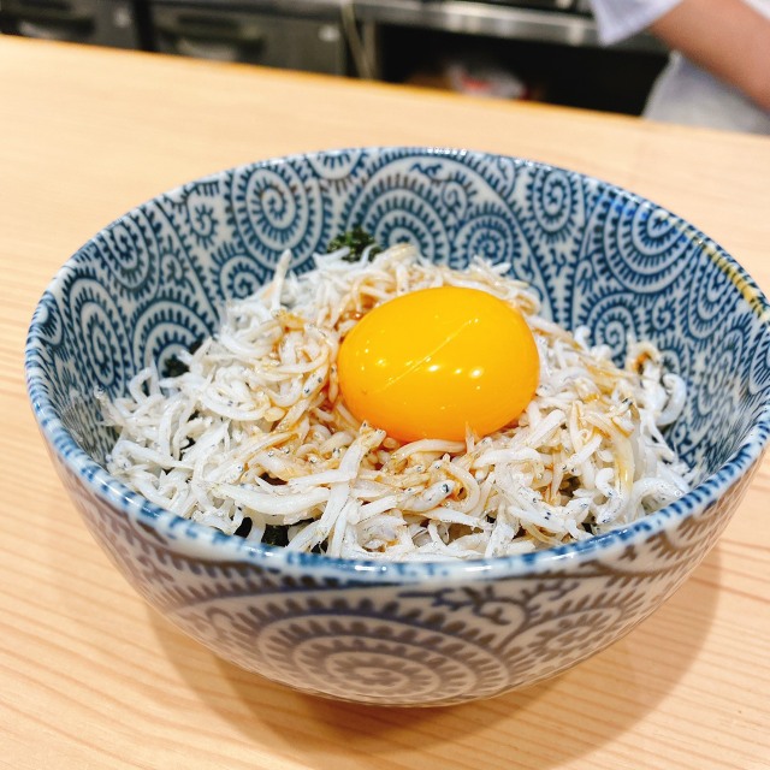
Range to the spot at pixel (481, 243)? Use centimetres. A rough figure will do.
Estimated at 28 cm.
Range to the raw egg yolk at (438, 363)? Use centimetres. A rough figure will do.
Estimated at 22 cm.
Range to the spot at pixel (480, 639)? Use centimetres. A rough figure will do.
Estimated at 17 cm.
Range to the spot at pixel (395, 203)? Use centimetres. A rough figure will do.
Estimated at 28 cm.
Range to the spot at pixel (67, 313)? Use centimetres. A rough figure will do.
Estimated at 22 cm.
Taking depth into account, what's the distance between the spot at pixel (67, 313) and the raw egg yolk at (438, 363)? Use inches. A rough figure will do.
~3 in
